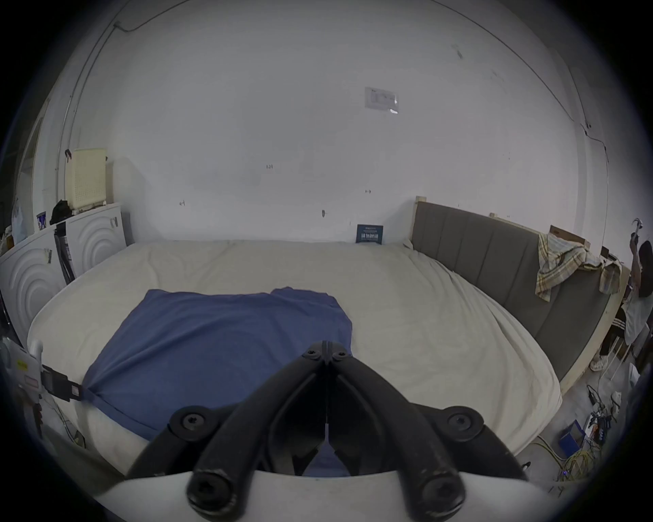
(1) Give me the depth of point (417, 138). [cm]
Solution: The depth is 102.4 cm.
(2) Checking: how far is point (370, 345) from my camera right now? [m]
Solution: I'd say 0.414 m.
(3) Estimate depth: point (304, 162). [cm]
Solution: Somewhere near 105.1 cm.
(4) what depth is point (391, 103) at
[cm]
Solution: Its depth is about 92.8 cm.
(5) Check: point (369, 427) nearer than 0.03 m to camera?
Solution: no
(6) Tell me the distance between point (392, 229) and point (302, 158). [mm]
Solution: ~736 mm
